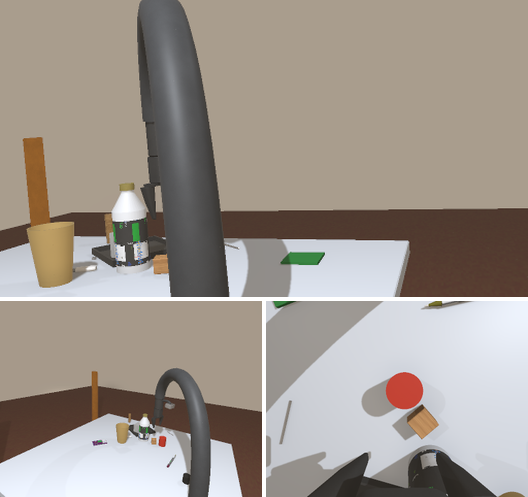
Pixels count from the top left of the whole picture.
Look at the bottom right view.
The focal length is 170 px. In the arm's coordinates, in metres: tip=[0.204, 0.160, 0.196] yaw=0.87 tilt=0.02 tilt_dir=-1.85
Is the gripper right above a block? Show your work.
Block: pixel (422, 421)
Spot straight below the gripper: (403, 422)
Error right in the image ≈ 0.025 m
Error up in the image ≈ 0.011 m
Image right, in the arm's axes = (cos(yaw), sin(yaw)) = (cos(0.87), sin(0.87)) = (0.645, 0.764)
Image up, in the arm's axes = (-sin(yaw), cos(yaw)) = (-0.764, 0.645)
Move = error right * image right + error up * image up = 0.025 * (0.645, 0.764) + 0.011 * (-0.764, 0.645) = (0.008, 0.026) m
New position = tip + move = (0.204, 0.160) + (0.008, 0.026) = (0.212, 0.186) m
Distance to move = sqrt(0.008^2 + 0.026^2) = 0.027 m
Lined up (within 0.02 m)? 0.027 >= 0.02, so no
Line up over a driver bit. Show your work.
Driver bit: pixel (285, 422)
Spot straight below the gripper: (403, 422)
Error right in the image ≈ -0.180 m
Error up in the image ≈ 0.000 m
Image right, in the arm's axes = (cos(yaw), sin(yaw)) = (cos(0.87), sin(0.87)) = (0.645, 0.764)
Image up, in the arm's axes = (-sin(yaw), cos(yaw)) = (-0.764, 0.645)
Move = error right * image right + error up * image up = -0.180 * (0.645, 0.764) + 0.000 * (-0.764, 0.645) = (-0.116, -0.138) m
New position = tip + move = (0.204, 0.160) + (-0.116, -0.138) = (0.088, 0.022) m
Distance to move = sqrt((-0.116)^2 + (-0.138)^2) = 0.180 m
Already lined up (within 0.02 m)? 0.180 >= 0.02, so no
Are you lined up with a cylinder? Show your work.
Cylinder: pixel (404, 390)
Spot straight below the gripper: (403, 422)
Error right in the image ≈ 0.001 m
Error up in the image ≈ 0.056 m
Image right, in the arm's axes = (cos(yaw), sin(yaw)) = (cos(0.87), sin(0.87)) = (0.645, 0.764)
Image up, in the arm's axes = (-sin(yaw), cos(yaw)) = (-0.764, 0.645)
Move = error right * image right + error up * image up = 0.001 * (0.645, 0.764) + 0.056 * (-0.764, 0.645) = (-0.042, 0.037) m
New position = tip + move = (0.204, 0.160) + (-0.042, 0.037) = (0.162, 0.197) m
Distance to move = sqrt((-0.042)^2 + 0.037^2) = 0.056 m
Lined up (within 0.02 m)? 0.056 >= 0.02, so no
